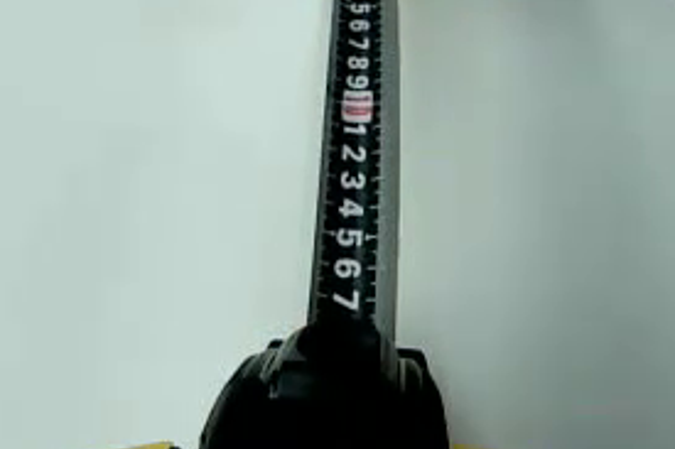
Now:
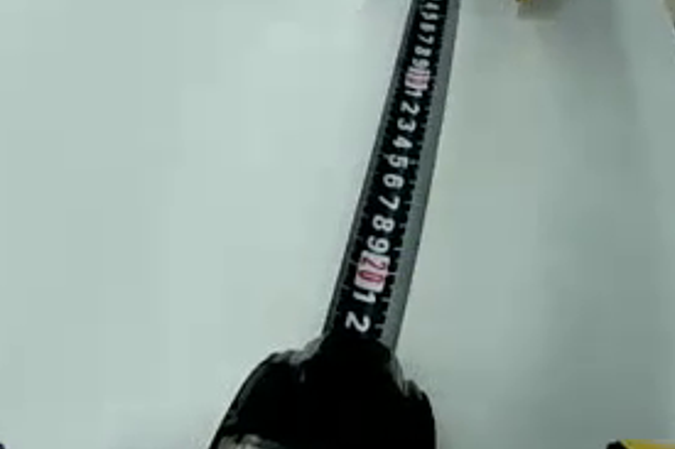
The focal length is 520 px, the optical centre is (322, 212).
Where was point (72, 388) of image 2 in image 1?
[74, 421]
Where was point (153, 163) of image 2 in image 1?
[104, 165]
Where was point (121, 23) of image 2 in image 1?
[47, 27]
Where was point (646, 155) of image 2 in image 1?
[626, 44]
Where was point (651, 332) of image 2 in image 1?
[667, 235]
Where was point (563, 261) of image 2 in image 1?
[558, 175]
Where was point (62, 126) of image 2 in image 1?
[8, 150]
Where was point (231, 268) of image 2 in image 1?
[205, 259]
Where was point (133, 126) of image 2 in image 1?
[77, 131]
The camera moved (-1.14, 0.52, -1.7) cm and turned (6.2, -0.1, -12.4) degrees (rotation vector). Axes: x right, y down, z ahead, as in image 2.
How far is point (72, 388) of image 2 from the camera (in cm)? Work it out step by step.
Same point in image 1: (74, 421)
Lens distortion: too large to triangulate
Depth by eye ≈ 16.7 cm
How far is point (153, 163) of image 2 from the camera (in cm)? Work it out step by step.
Same point in image 1: (104, 165)
Lens distortion: too large to triangulate
Depth by eye ≈ 22.2 cm
